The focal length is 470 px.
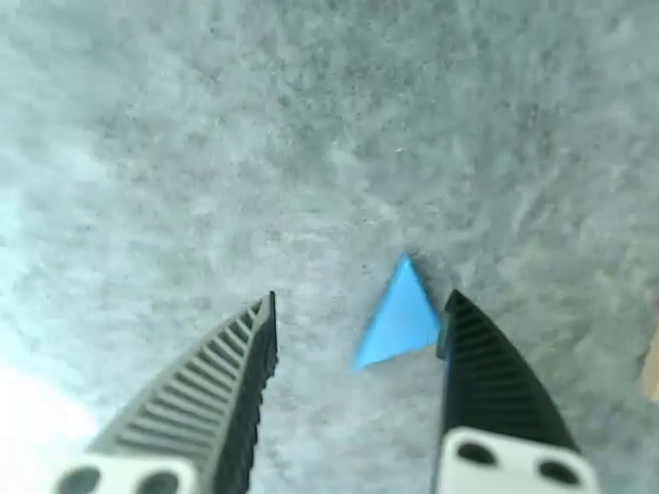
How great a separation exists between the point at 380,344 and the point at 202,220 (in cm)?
7.6

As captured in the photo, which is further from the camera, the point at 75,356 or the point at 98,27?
the point at 75,356

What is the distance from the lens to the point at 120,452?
0.250 feet

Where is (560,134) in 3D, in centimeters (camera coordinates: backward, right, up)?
(-14.2, 7.3, 3.2)

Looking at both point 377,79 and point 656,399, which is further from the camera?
point 656,399

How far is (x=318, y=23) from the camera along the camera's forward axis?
131 mm

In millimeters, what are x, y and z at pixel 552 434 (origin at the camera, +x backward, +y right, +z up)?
(-78, 39, -32)

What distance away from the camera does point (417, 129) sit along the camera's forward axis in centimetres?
14.2

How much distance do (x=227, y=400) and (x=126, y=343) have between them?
10.2 cm

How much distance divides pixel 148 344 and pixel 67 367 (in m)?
0.034

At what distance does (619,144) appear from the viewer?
0.469 ft

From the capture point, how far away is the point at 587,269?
161mm

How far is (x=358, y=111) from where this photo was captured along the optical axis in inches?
5.50

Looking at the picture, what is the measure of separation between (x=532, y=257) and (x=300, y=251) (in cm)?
7.9

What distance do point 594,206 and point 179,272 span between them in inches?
5.45

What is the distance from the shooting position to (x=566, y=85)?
0.446ft

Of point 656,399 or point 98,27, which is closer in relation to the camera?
point 98,27

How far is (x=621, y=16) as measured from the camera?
128 millimetres

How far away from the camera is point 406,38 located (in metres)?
0.132

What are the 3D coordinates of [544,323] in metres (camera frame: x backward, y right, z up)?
(-0.171, 0.082, -0.030)

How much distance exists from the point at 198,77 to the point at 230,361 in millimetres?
84
